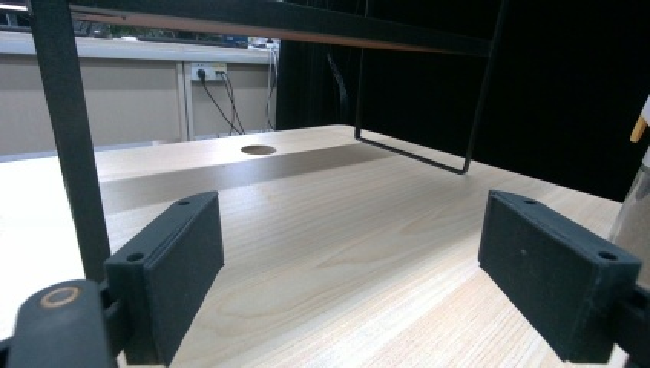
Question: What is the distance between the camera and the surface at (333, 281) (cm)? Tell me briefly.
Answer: The surface at (333, 281) sits 22.3 centimeters from the camera.

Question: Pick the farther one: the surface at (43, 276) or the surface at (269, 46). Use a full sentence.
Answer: Between the surface at (43, 276) and the surface at (269, 46), the object deeper in the scene is the surface at (269, 46).

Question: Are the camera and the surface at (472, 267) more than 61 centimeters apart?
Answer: no

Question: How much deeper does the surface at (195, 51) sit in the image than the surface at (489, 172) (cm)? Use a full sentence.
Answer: From the camera, the surface at (195, 51) is more distant than the surface at (489, 172) by 90.7 centimeters.

